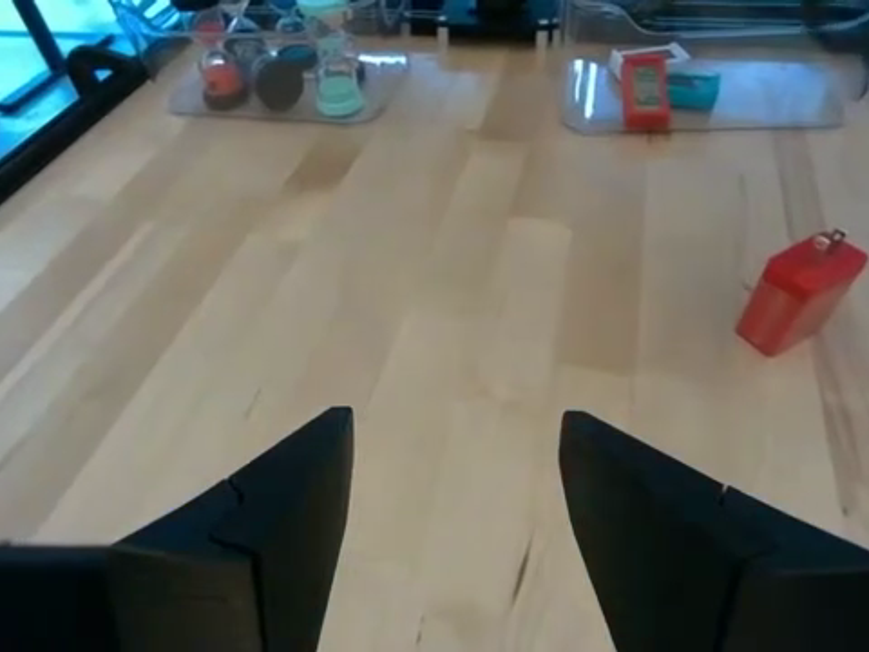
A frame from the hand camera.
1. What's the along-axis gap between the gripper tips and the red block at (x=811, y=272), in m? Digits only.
0.193
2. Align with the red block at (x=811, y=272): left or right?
right
